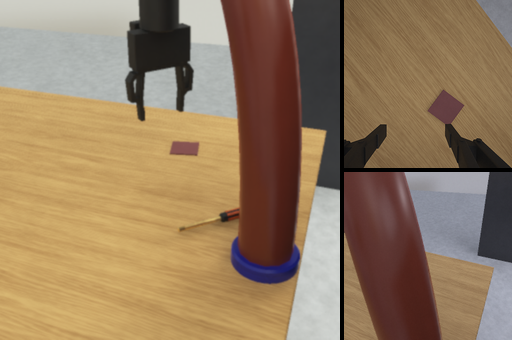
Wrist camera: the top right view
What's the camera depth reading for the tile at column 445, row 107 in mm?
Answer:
220
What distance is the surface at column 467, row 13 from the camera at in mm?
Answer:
223
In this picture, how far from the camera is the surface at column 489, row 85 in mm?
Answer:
227
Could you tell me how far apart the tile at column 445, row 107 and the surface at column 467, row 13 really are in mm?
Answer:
201
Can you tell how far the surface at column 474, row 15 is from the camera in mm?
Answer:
224
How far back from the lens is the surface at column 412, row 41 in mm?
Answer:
218
